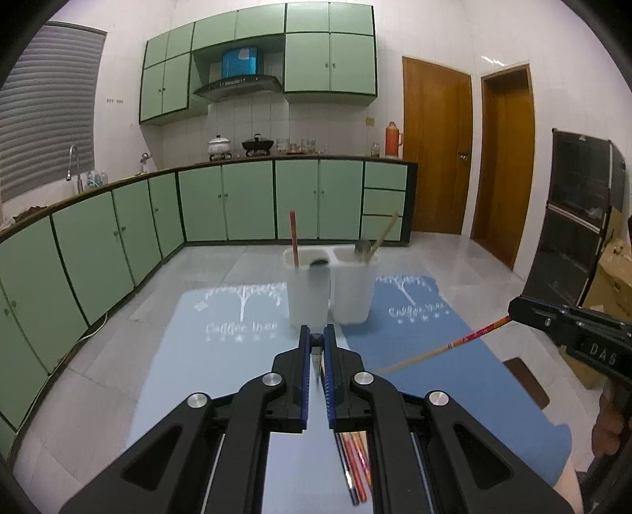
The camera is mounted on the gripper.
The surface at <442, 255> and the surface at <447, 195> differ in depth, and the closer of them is the surface at <442, 255>.
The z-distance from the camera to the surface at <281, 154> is 1.88 meters.
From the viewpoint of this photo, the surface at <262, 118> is 2.10 meters away.
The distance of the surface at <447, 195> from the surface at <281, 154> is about 1.90 meters.
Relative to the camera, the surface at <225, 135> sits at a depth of 2.16 meters.
